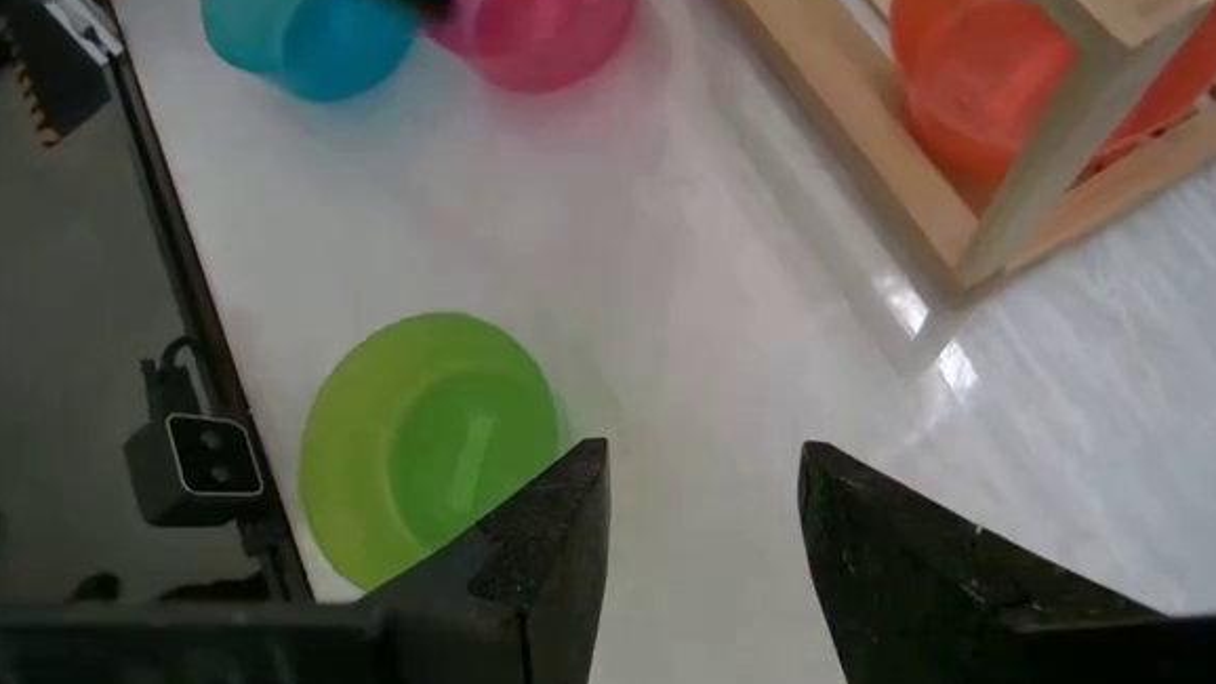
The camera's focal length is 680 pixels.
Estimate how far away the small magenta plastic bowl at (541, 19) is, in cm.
35.2
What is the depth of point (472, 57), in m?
0.348
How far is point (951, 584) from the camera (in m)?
0.062
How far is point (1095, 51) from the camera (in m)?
0.144
